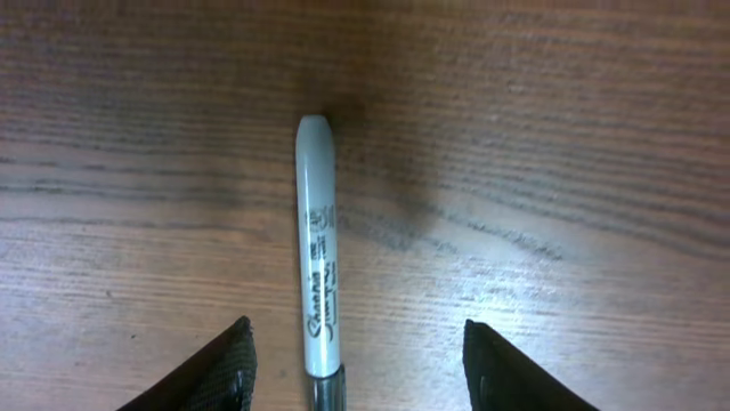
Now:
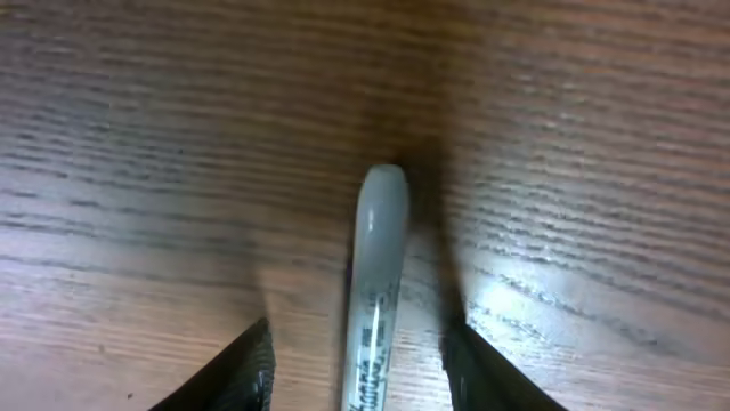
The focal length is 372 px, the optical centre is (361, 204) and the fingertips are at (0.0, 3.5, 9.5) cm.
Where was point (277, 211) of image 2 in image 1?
[241, 161]
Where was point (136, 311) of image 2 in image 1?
[135, 256]
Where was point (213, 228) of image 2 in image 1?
[193, 180]
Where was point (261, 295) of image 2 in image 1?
[234, 233]
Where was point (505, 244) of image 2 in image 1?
[415, 175]
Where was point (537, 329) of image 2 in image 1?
[453, 246]
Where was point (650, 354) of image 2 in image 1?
[543, 260]
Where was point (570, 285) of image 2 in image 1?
[470, 206]
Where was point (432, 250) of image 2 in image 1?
[359, 183]
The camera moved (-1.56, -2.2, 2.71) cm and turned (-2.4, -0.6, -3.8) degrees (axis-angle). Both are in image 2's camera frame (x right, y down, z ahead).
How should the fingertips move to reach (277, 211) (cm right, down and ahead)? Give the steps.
Match in image 1: (241, 161)
Lens distortion: small
Corrected for the turn = (241, 161) rotated by (2.4, 0.6, 3.8) degrees = (248, 138)
Disparity in y = 138 - 211 = -73 px
Pixels from centre = 138 - 204 = -66 px
Depth = (focal length × move down - pixels from centre × move ahead) / disparity = (372 × (-2.2) - (-66) × 2.71) / (-73) = (-818.4 - (-178.86)) / (-73) = -639.54 / (-73) = 8.8 cm
Right of the camera = (x - centre x) × depth / focal length = (277 - 361) × 8.8 / 372 = -2.0 cm
Down from the camera = (y - centre y) × depth / focal length = (211 - 204) × 8.8 / 372 = 0.2 cm
Offset = (right, down, depth) - fingertips = (-2.0, 0.2, 8.8) - (0.0, 3.5, 9.5) = (-2.0, -3.3, -0.7) cm
Would closing now pinch that exact spot? no
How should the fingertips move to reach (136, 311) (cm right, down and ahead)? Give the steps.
Match in image 1: (135, 256)
Lens distortion: small
Corrected for the turn = (135, 256) rotated by (2.4, 0.6, 3.8) degrees = (139, 225)
Disparity in y = 225 - 311 = -86 px
Pixels from centre = 225 - 204 = 21 px
Depth = (focal length × move down - pixels from centre × move ahead) / disparity = (372 × (-2.2) - 21 × 2.71) / (-86) = (-818.4 - 56.91) / (-86) = -875.31 / (-86) = 10.2 cm
Right of the camera = (x - centre x) × depth / focal length = (136 - 361) × 10.2 / 372 = -6.2 cm
Down from the camera = (y - centre y) × depth / focal length = (311 - 204) × 10.2 / 372 = 2.9 cm
Offset = (right, down, depth) - fingertips = (-6.2, 2.9, 10.2) - (0.0, 3.5, 9.5) = (-6.2, -0.6, 0.7) cm
Would closing now pinch that exact spot? no
